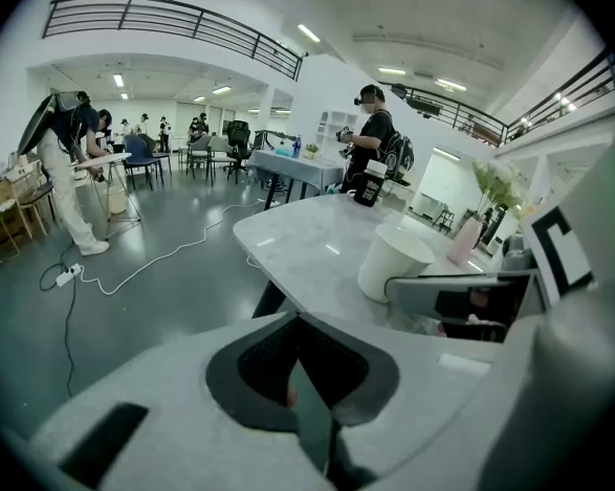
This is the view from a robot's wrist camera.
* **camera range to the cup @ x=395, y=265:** 0.14 m
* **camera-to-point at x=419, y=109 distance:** 3.05 m
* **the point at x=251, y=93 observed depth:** 3.10 m
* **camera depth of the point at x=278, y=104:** 3.68 m
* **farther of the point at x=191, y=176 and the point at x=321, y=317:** The point at x=191, y=176
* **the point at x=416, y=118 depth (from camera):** 2.36 m
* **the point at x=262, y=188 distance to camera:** 2.69 m
